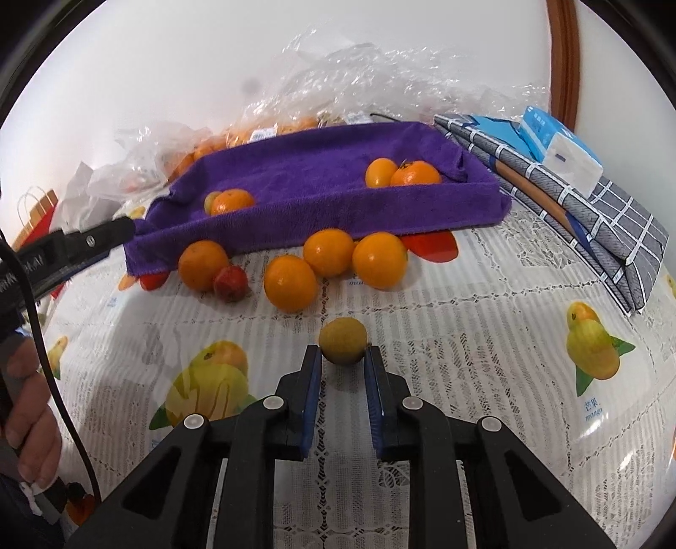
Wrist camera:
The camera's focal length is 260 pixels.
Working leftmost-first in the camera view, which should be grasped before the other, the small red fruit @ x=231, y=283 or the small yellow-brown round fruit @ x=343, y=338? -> the small red fruit
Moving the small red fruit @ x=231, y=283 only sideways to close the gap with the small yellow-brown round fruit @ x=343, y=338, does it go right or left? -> right
